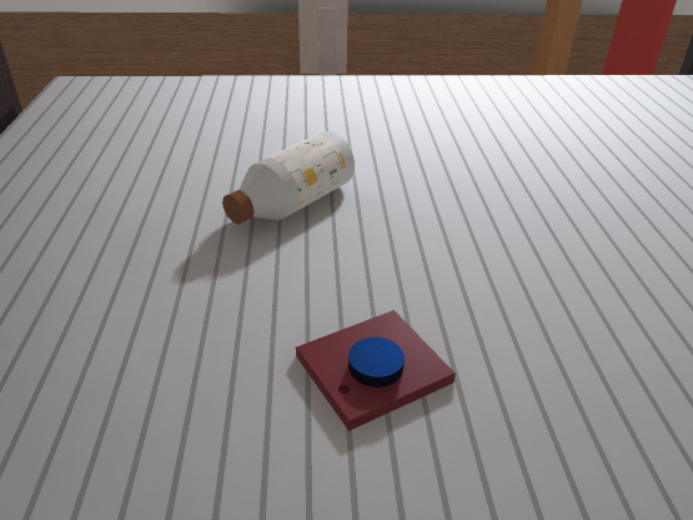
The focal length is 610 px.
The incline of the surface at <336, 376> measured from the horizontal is 0°.
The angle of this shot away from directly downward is 54°.
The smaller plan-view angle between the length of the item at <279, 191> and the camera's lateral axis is 50°.
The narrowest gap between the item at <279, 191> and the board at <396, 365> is 0.164 metres.
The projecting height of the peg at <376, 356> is 0.011 metres.
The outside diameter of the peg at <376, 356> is 0.040 metres.
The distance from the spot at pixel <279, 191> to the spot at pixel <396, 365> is 0.231 metres.
